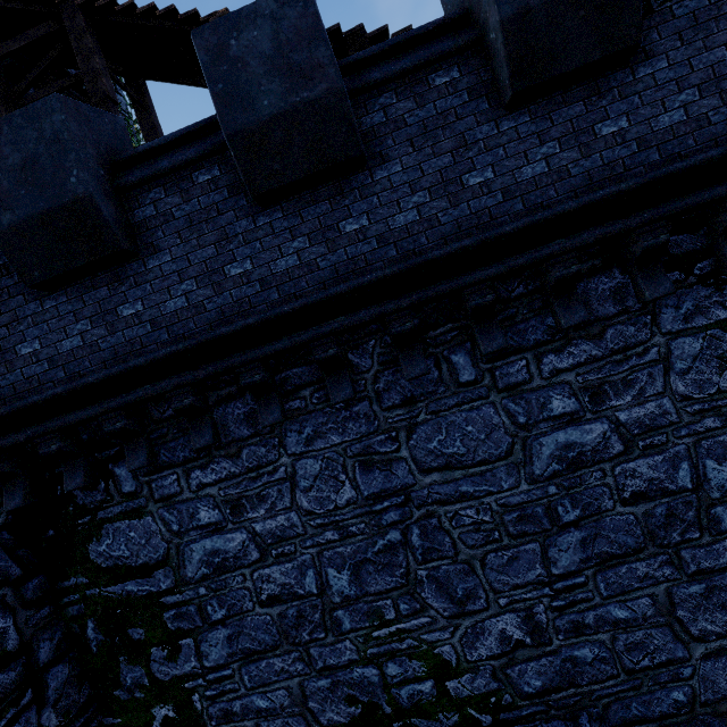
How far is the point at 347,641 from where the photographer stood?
4.99 m

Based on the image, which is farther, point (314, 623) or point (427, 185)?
point (314, 623)

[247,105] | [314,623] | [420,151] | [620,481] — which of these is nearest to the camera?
[247,105]

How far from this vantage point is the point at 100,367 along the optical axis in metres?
4.65

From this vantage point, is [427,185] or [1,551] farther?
[1,551]

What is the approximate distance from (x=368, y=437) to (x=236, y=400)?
6.19 ft

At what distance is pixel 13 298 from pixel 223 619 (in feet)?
17.0

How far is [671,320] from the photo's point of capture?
446cm

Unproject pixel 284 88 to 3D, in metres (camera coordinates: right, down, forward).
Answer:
(-0.82, -2.87, 3.79)

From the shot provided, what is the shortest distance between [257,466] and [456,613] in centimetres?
331

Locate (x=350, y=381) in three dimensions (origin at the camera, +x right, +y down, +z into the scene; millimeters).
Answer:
(-169, 228, 4715)

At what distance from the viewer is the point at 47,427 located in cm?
482

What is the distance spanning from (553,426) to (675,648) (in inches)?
125

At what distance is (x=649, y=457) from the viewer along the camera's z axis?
4.54 m

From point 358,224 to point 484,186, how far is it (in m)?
1.49

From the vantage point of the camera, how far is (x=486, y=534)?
4762 millimetres

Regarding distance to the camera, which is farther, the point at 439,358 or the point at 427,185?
the point at 439,358

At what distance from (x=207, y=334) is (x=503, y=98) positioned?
14.2 ft

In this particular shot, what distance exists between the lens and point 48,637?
5.09m

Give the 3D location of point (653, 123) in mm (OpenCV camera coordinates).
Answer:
(3152, -2609, 3947)

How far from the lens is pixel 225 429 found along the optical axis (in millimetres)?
5047

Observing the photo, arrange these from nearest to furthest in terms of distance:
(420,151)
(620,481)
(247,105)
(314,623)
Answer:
(247,105) → (420,151) → (620,481) → (314,623)

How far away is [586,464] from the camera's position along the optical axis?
461cm
